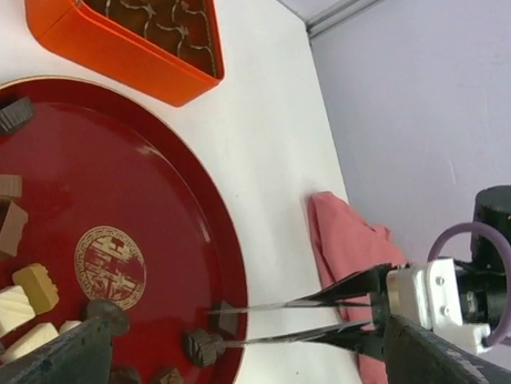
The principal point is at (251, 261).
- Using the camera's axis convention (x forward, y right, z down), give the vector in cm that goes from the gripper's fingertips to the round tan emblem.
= (23.6, -11.4, -2.2)
